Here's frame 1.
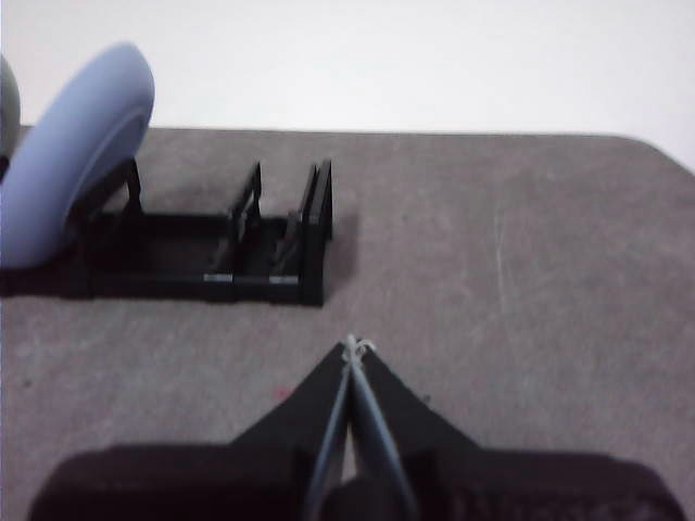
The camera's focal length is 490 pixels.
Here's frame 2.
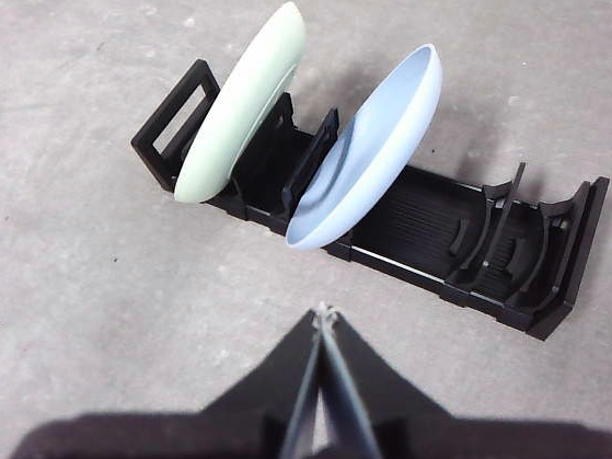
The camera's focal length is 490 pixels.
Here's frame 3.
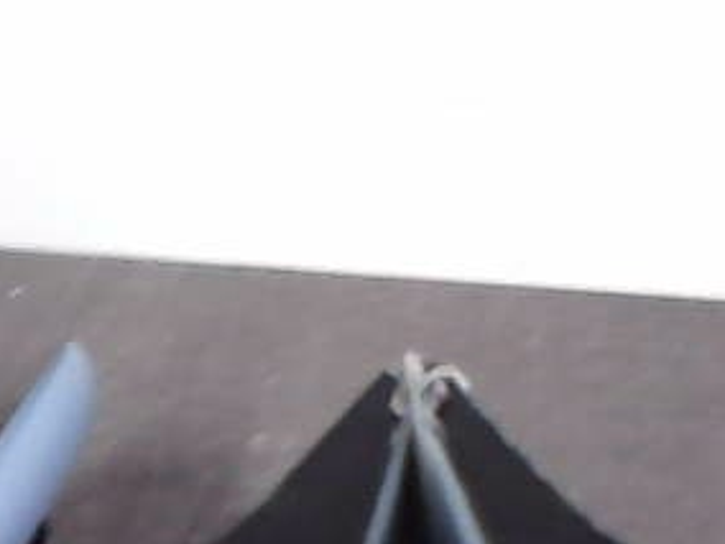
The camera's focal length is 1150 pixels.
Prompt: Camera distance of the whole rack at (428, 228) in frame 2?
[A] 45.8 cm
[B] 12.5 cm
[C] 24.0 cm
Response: A

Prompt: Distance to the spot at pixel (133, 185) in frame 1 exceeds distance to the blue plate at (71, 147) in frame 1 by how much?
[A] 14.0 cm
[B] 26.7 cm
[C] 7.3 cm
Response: A

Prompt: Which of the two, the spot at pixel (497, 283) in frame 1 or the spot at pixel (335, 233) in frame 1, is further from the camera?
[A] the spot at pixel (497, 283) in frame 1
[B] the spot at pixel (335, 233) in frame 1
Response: B

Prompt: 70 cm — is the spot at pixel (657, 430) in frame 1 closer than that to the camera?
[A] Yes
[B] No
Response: A

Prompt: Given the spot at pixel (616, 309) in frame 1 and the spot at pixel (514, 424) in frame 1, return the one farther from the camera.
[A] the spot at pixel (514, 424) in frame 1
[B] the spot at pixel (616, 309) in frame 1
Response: B

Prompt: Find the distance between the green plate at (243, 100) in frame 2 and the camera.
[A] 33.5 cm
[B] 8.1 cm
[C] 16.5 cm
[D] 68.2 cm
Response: A

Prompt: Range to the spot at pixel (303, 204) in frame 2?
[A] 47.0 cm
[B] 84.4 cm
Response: A

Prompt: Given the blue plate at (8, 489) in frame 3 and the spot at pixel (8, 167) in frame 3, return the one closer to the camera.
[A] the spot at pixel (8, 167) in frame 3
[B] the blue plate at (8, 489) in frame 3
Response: B

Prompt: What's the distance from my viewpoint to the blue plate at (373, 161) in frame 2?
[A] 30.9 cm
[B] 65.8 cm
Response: A

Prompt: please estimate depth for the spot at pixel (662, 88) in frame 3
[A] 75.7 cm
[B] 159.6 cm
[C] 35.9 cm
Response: A

